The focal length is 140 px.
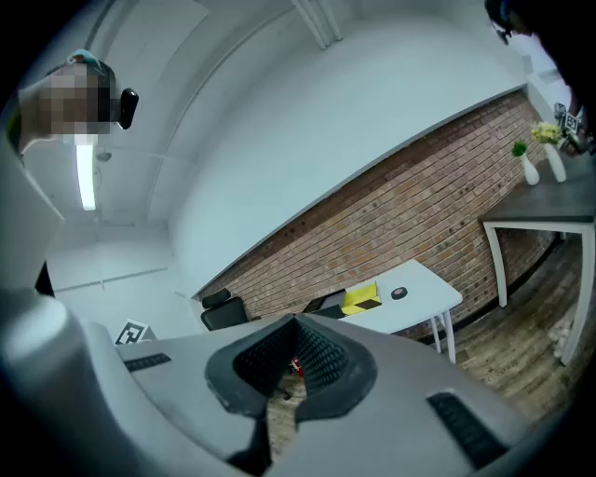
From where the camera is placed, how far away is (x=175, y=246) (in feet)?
6.826

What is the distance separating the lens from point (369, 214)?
88.7 cm

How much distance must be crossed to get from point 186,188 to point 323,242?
214.5 cm

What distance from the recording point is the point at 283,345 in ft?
0.301

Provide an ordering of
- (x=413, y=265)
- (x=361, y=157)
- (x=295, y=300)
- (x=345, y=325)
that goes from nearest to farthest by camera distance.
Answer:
(x=345, y=325) < (x=413, y=265) < (x=361, y=157) < (x=295, y=300)

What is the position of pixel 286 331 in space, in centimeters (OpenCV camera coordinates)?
(-0.9, 6.7, 9.5)

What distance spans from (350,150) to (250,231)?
3.266ft

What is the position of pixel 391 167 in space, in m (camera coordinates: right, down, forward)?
(0.627, -0.499, 0.782)

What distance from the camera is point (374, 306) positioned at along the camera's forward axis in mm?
546

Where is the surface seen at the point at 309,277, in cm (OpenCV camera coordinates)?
(9.3, 29.1, 112.4)

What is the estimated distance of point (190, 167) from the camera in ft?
5.410

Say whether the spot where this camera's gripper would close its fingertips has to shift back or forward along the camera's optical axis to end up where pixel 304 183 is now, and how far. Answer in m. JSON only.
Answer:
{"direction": "forward", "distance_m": 0.831}

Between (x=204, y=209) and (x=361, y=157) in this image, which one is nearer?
(x=361, y=157)

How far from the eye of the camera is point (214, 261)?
1495 millimetres

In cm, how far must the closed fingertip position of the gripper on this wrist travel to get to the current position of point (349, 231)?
93.6

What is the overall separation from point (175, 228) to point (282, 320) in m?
2.889

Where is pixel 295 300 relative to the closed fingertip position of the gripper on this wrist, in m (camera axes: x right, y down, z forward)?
(-0.016, 0.474, 1.096)

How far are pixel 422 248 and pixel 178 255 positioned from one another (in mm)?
3209

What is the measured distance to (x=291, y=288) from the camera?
1.208m

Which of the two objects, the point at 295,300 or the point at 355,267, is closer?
the point at 355,267

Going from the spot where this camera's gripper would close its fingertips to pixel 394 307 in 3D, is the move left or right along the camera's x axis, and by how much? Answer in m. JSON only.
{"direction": "right", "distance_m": 0.388}

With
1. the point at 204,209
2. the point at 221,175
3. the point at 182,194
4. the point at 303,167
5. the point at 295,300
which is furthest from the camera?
the point at 182,194

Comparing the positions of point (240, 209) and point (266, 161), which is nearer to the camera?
point (266, 161)

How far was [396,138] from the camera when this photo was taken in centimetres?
63.6

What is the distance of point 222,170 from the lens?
132.4cm

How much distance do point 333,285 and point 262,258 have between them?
711mm

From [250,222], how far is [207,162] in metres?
1.126
